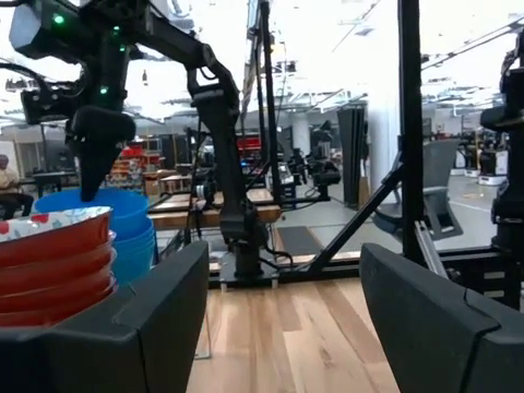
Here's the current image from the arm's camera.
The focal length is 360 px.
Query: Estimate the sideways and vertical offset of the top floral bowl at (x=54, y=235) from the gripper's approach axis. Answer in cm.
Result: Left by 13.4 centimetres, down by 3.7 centimetres.
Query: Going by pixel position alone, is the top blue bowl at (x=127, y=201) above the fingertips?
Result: Yes.
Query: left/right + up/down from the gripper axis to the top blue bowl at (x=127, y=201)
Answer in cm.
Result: Left by 18.1 centimetres, down by 10.2 centimetres.
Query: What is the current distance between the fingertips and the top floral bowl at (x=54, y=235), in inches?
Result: 6.6 inches.
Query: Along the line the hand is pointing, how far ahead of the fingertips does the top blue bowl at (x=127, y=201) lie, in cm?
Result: 32.9 centimetres.
